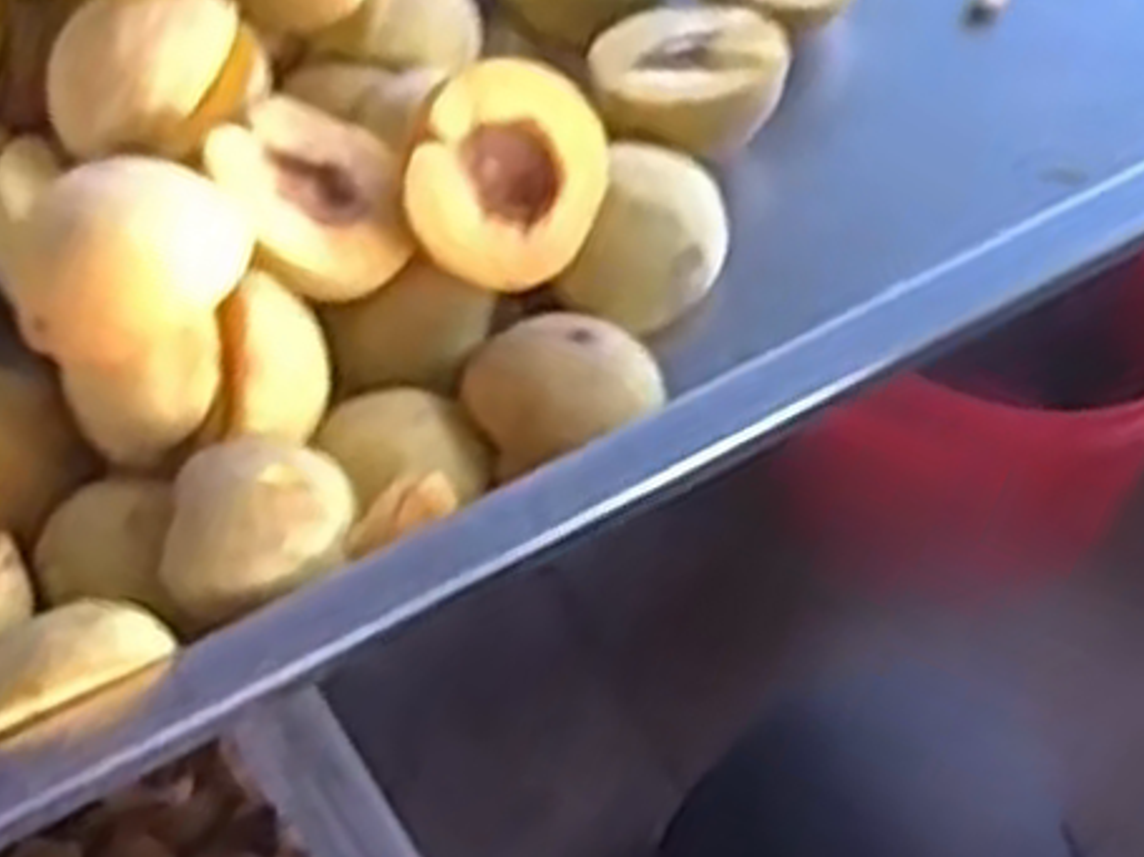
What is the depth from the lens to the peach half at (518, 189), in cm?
58.9
